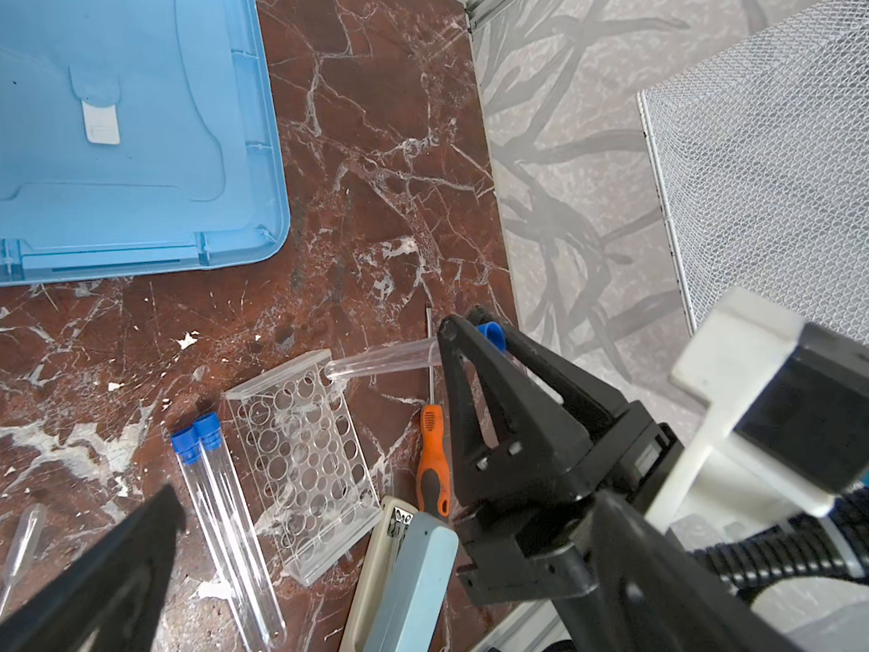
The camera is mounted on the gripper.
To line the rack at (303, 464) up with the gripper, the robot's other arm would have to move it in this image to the right.
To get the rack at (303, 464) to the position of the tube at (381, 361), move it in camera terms 0.062 m to the right, 0.065 m up and 0.067 m forward.
